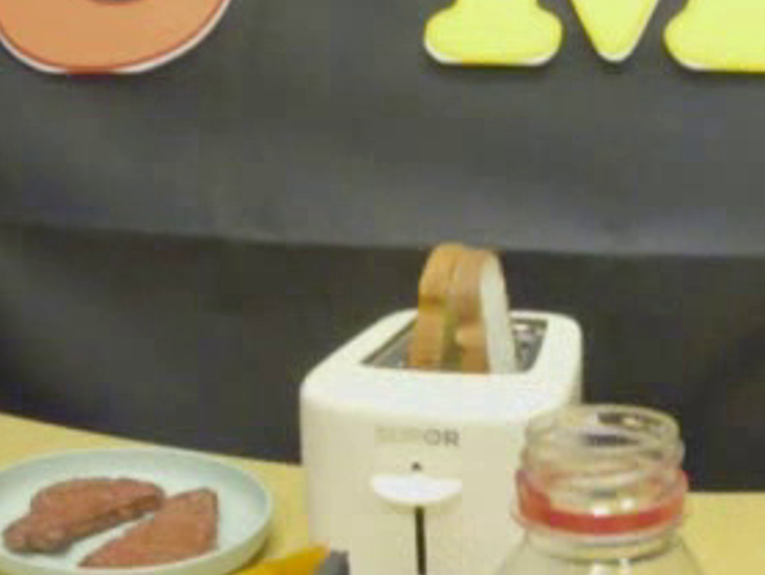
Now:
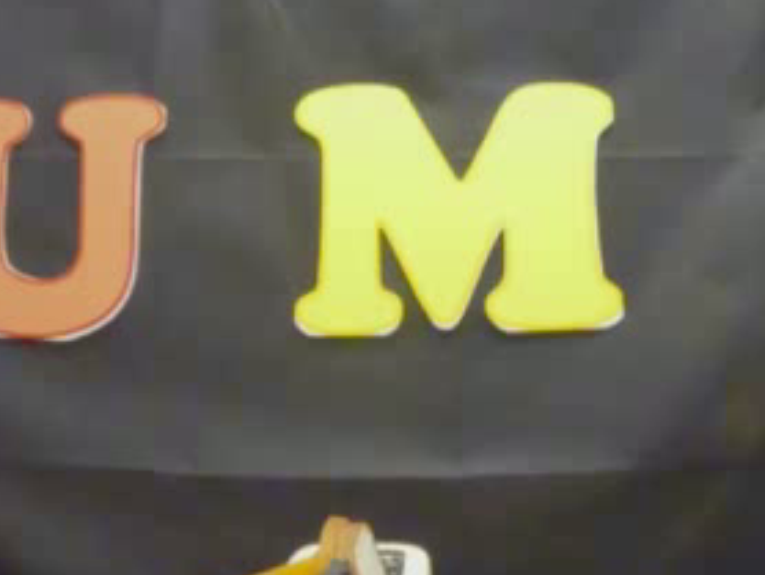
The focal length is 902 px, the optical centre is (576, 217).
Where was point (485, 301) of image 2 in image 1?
[665, 29]
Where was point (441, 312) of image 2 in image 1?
[610, 39]
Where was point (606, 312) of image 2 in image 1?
out of view
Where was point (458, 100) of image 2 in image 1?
out of view
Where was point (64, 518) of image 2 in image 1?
[100, 301]
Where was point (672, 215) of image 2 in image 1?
out of view
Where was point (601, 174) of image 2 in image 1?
out of view
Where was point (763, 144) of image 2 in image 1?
out of view
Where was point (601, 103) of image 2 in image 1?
out of view
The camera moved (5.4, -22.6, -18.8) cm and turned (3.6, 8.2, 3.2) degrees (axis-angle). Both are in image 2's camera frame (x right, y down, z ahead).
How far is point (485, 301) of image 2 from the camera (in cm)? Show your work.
In image 1: (665, 29)
Lens distortion: too large to triangulate
Depth ≈ 91.7 cm
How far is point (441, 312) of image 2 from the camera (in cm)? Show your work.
In image 1: (610, 39)
Lens distortion: too large to triangulate
Depth ≈ 90.8 cm
